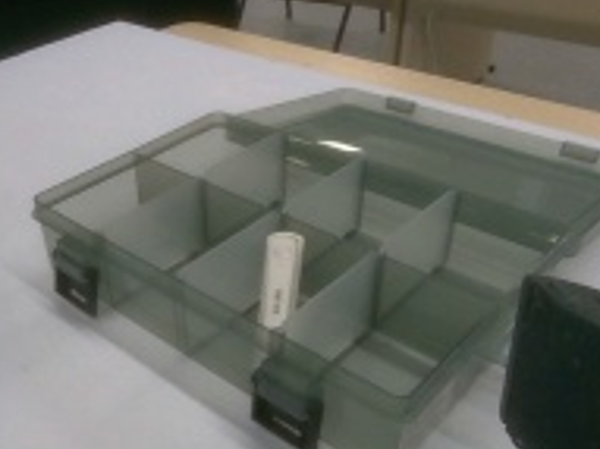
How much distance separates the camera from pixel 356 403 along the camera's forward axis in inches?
8.53

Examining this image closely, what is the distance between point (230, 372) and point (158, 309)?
0.039m

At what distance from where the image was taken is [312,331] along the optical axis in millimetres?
252

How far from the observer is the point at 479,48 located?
220.8 centimetres

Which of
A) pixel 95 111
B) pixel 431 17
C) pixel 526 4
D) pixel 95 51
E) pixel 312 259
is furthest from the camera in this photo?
pixel 431 17

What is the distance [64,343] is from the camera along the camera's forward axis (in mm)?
279

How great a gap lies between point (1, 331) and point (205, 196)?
112 millimetres

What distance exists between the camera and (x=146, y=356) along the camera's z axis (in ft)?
0.901

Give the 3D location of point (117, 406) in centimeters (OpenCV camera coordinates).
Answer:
(-6.9, 7.0, 25.1)

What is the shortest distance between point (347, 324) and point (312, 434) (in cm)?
5.5

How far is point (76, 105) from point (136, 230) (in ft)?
0.783

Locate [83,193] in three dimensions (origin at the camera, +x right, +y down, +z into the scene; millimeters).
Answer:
(-106, -16, 322)

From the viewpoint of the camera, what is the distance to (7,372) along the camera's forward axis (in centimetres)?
26.3

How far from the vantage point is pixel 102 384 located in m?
0.261

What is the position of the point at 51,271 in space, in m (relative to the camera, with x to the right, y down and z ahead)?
(-0.122, 0.023, 0.322)

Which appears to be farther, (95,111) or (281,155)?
(95,111)

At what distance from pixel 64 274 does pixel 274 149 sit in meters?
0.129

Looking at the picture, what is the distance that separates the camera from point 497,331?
0.809 ft

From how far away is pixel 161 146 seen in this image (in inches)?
14.09

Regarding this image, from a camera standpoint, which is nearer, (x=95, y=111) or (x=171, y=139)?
(x=171, y=139)

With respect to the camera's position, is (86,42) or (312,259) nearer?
(312,259)

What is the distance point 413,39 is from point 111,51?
137.0 centimetres

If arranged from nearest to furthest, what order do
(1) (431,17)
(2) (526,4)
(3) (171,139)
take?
(3) (171,139), (2) (526,4), (1) (431,17)
